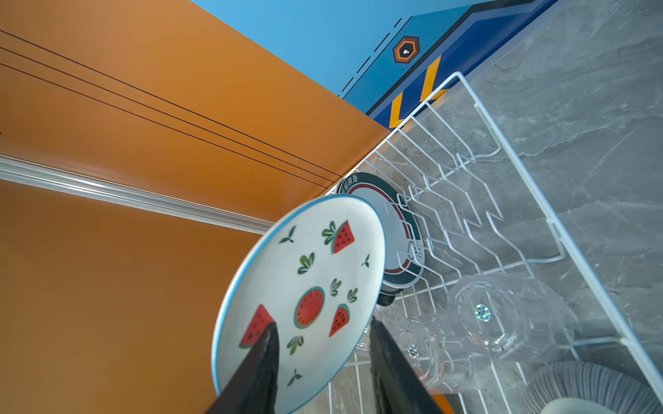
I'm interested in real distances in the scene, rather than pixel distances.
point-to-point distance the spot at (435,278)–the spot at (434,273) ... 1 centimetre
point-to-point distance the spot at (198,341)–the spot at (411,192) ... 72 centimetres
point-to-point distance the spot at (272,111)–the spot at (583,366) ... 55 centimetres
